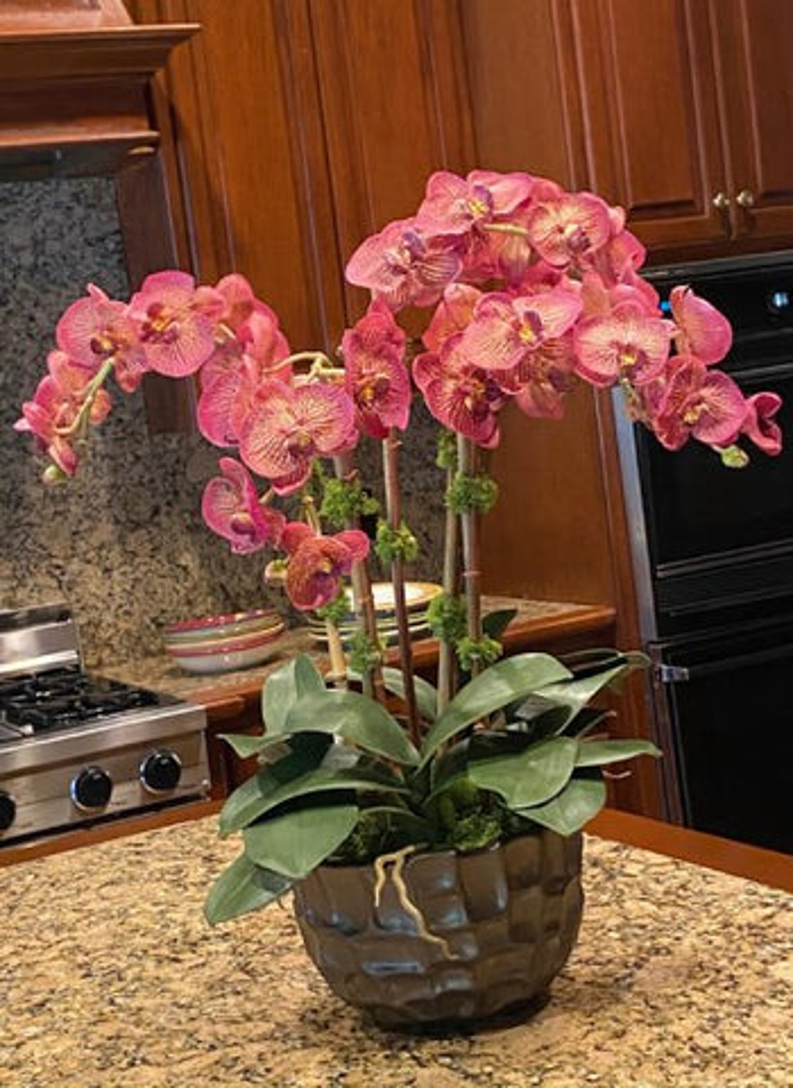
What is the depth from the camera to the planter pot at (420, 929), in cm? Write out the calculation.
Edges: (306, 952), (583, 910)
True size across the line of sight: about 18.6 cm
Apparent size = sqrt((583 - 306)^2 + (952 - 910)^2) = 280 px
Focal length: about 1660 px
Depth = focal length * true size / apparent size = 1660 * 18.6 / 280 = 110.3 cm
